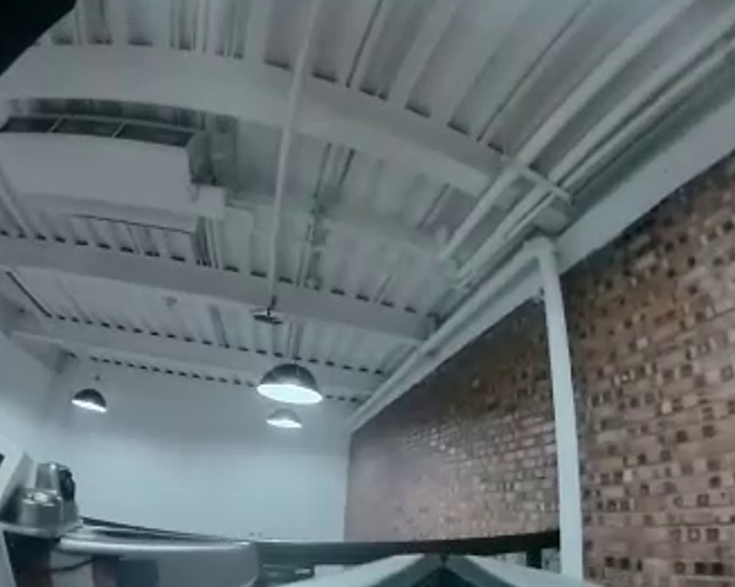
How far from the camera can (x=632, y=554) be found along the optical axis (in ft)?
2.58

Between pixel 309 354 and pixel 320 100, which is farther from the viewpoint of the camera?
pixel 309 354

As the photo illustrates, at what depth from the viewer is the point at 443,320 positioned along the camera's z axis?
358.5 centimetres

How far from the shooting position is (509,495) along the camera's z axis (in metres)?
1.66

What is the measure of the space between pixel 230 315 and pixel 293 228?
1.87 m

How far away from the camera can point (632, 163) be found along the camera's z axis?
1.64 metres

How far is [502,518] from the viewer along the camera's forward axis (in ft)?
5.37

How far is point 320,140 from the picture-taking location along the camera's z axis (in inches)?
83.70

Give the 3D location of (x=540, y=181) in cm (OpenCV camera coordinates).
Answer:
(82.5, -60.0, 157.6)

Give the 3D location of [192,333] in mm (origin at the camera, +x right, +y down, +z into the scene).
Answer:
(-2448, 466, 4657)

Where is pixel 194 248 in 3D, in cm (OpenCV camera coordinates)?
(-154.9, -44.5, 308.7)

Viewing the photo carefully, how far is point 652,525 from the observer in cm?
77.0

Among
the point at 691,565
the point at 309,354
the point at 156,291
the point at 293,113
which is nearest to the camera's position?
the point at 691,565

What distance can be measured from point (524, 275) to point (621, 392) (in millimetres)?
1156

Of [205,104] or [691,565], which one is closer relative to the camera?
[691,565]

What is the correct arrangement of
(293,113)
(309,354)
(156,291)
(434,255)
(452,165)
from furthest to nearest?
(309,354), (156,291), (434,255), (452,165), (293,113)

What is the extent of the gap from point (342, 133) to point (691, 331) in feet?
5.85

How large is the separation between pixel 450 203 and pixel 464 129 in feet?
1.84

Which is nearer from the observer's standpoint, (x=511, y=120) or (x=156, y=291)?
(x=511, y=120)

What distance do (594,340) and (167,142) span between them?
2.50 metres

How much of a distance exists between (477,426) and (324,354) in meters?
2.97

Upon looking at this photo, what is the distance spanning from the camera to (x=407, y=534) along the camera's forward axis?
2.88m

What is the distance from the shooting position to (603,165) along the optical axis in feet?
5.83
